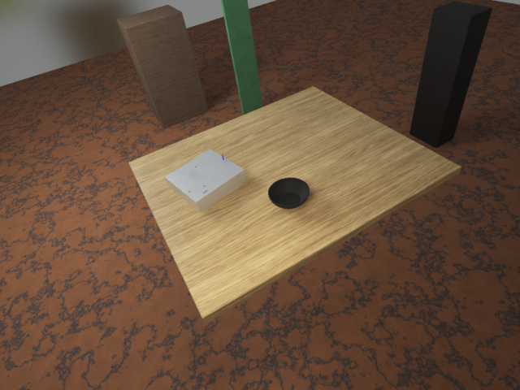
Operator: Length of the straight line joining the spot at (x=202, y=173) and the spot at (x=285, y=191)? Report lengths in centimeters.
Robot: 28 centimetres
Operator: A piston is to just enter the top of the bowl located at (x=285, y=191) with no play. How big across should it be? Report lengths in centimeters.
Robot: 12 centimetres
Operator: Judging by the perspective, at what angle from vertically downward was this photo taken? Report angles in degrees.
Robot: 47°
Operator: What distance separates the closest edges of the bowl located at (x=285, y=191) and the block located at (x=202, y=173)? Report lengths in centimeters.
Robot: 12 centimetres
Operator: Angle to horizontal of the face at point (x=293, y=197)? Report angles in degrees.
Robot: 1°
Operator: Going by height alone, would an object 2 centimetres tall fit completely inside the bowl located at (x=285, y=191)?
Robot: Yes
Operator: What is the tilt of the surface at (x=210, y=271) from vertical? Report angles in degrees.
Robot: 90°
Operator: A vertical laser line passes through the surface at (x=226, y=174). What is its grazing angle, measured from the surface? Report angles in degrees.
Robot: 90°
